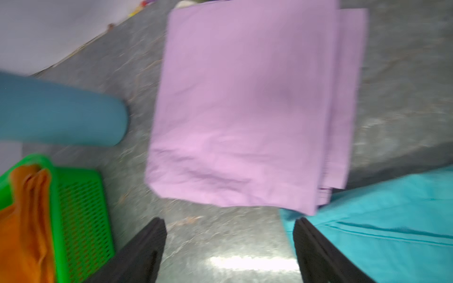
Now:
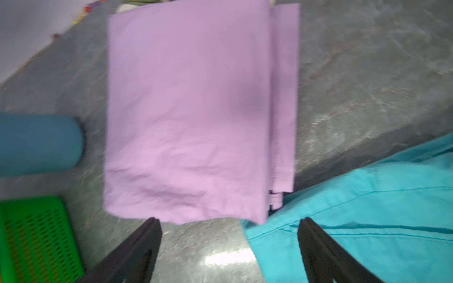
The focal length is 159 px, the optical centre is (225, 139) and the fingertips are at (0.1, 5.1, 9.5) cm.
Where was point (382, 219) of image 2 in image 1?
[438, 228]
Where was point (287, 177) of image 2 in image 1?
[339, 174]
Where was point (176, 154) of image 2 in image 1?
[224, 140]
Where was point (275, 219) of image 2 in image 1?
[321, 214]
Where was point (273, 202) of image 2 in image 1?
[319, 197]
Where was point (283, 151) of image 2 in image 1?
[337, 148]
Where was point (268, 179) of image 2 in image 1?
[320, 173]
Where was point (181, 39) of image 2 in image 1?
[241, 35]
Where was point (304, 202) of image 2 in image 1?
[353, 201]
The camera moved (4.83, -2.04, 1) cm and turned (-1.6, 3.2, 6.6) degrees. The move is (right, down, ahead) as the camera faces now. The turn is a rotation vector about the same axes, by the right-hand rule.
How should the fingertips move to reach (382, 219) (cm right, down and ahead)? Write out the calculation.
Same point in image 1: (438, 228)
Lens distortion: small
With the camera's turn undone = (438, 228) rotated by (1.6, -3.2, -6.6) degrees = (420, 194)
Shift in x = 420 - 382 = 38 px
Pixels from centre = 420 - 225 = 195 px
Depth = (focal length × move right - pixels from centre × move ahead) / shift = (159 × 4.83 - 195 × 1) / 38 = (767.97 - 195) / 38 = 572.97 / 38 = 15.1 cm
Right of the camera ≈ 14.9 cm
Down from the camera ≈ 7.1 cm
Offset = (right, down, depth) - fingertips = (14.9, 7.1, 15.1) - (0.1, 5.1, 9.5) = (14.8, 2.0, 5.6) cm
Would closing now pinch that exact spot? no
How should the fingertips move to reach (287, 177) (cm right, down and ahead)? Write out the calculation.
Same point in image 1: (339, 174)
Lens distortion: small
With the camera's turn undone = (339, 174) rotated by (1.6, -3.2, -6.6) degrees = (328, 156)
Shift in x = 328 - 287 = 41 px
Pixels from centre = 328 - 225 = 103 px
Depth = (focal length × move right - pixels from centre × move ahead) / shift = (159 × 4.83 - 103 × 1) / 41 = (767.97 - 103) / 41 = 664.97 / 41 = 16.2 cm
Right of the camera ≈ 6.4 cm
Down from the camera ≈ 3.6 cm
Offset = (right, down, depth) - fingertips = (6.4, 3.6, 16.2) - (0.1, 5.1, 9.5) = (6.3, -1.5, 6.7) cm
Would closing now pinch that exact spot? no
